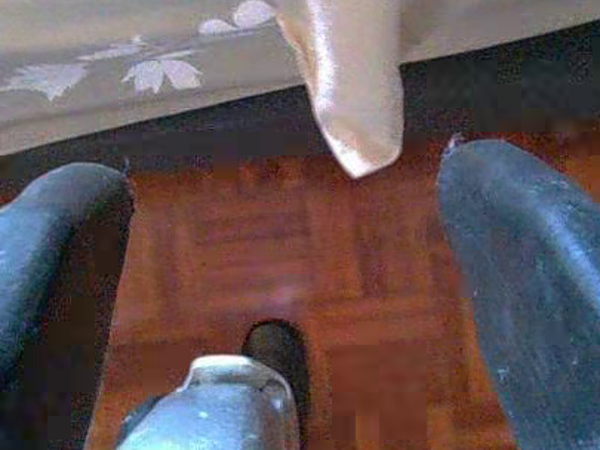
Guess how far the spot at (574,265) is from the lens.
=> Maybe 64 mm.
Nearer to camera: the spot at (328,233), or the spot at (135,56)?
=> That's the spot at (135,56).
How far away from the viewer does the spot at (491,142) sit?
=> It's roughly 94 mm from the lens.
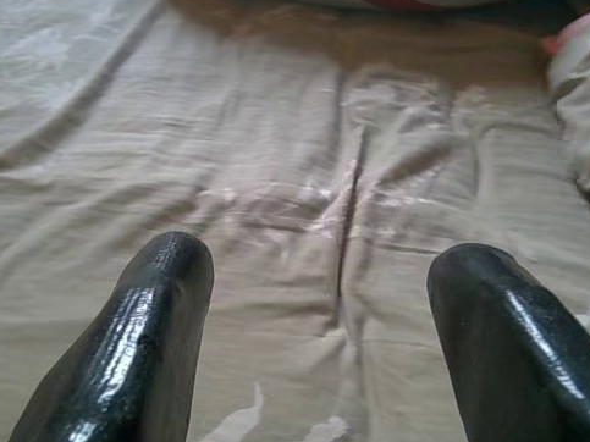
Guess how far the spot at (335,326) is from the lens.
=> Maybe 368 mm.
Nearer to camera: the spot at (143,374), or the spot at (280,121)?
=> That's the spot at (143,374).
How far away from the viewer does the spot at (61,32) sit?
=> It's roughly 620 mm from the lens.
